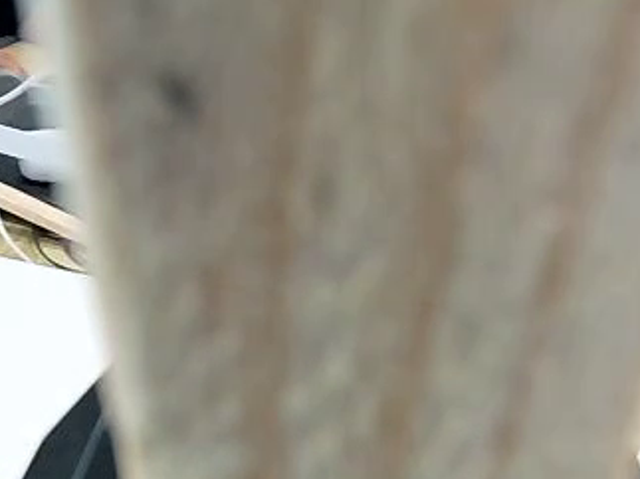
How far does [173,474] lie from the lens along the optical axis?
0.049 m

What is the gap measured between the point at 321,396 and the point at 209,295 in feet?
0.039

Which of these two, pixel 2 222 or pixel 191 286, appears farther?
pixel 2 222

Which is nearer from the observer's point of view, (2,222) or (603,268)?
(603,268)

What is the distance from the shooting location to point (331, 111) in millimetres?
41

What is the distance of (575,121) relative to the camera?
0.134 feet

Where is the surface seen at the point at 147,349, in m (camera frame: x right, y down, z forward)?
(-0.013, 0.008, 0.046)

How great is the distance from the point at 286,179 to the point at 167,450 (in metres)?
0.024

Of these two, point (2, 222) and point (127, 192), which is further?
point (2, 222)

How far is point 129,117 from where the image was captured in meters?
0.041

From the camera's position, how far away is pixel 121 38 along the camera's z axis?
0.131 feet

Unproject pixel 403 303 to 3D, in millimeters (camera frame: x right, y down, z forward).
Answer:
(6, 5, 44)

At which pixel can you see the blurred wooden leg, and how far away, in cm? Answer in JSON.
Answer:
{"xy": [401, 254], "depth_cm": 4.3}

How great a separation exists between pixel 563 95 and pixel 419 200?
12 millimetres

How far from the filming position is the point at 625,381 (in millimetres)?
46

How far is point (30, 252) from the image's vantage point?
52.3cm

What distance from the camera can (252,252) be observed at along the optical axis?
4.3cm

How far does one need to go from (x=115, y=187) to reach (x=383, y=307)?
0.021m
